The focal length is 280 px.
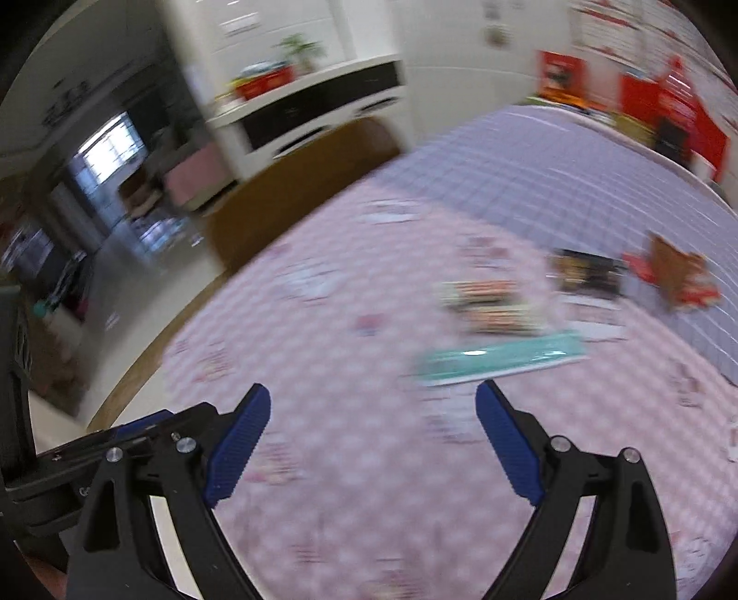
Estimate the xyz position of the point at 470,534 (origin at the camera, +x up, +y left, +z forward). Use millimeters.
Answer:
(-171, -74, 155)

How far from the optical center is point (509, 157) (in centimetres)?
43.3

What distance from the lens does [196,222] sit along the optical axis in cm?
227.1

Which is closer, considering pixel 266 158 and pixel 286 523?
pixel 286 523

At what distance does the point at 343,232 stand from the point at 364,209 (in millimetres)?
56

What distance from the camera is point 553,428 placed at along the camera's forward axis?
187 millimetres

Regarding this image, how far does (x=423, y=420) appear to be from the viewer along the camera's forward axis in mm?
220

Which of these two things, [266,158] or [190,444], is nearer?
[190,444]

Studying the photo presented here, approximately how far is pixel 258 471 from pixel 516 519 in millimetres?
224

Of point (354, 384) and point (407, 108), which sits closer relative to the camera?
point (354, 384)

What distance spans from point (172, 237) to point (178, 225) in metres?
0.238

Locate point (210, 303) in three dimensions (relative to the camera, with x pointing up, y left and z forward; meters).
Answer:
(0.008, 0.231, 0.359)

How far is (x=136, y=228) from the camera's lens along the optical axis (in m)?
2.428

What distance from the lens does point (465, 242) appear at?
328 mm

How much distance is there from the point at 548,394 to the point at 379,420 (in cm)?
14.9

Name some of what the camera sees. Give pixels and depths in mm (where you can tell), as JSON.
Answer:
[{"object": "brown chair", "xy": [300, 189], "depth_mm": 459}, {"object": "flat teal packet", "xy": [501, 360], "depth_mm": 230}, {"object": "brown-and-red wrapper", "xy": [676, 275]}, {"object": "bench", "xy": [351, 369], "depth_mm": 261}, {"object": "striped wrapper", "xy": [503, 320], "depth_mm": 248}, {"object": "dark packet", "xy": [586, 273], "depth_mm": 249}]

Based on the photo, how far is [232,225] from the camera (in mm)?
398

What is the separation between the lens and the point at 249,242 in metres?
0.415
